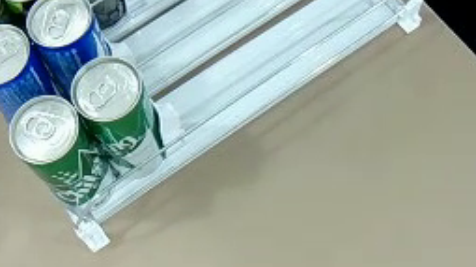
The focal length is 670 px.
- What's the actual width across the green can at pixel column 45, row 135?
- Probably around 4.5 cm.
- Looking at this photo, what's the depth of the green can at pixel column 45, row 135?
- Maybe 45.2 cm.
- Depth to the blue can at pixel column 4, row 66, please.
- Estimated at 47.3 cm.
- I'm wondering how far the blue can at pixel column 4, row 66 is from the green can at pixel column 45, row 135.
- It comes to 6.9 cm.
